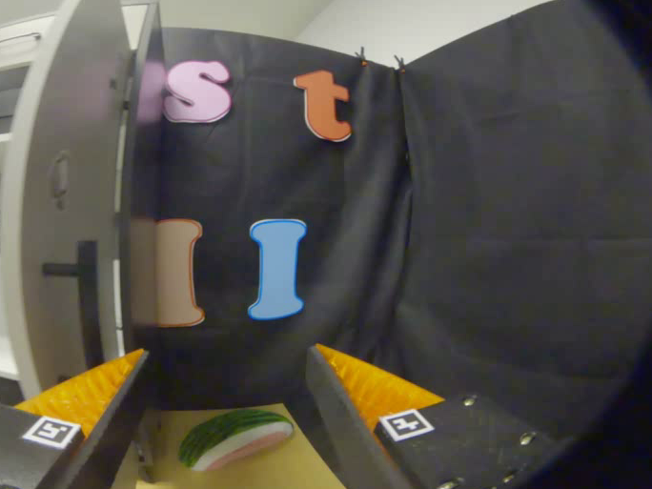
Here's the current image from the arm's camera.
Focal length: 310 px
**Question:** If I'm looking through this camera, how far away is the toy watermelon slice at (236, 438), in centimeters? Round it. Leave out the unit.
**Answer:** 56

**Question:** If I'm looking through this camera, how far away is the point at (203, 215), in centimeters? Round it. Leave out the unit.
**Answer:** 70

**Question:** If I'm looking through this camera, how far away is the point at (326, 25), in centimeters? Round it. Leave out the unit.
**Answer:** 157

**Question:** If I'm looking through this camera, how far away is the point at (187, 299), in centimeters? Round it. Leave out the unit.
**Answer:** 69

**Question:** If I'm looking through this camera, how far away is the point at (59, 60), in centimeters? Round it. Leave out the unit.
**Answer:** 11

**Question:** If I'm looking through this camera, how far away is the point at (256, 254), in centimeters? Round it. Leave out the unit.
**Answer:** 77

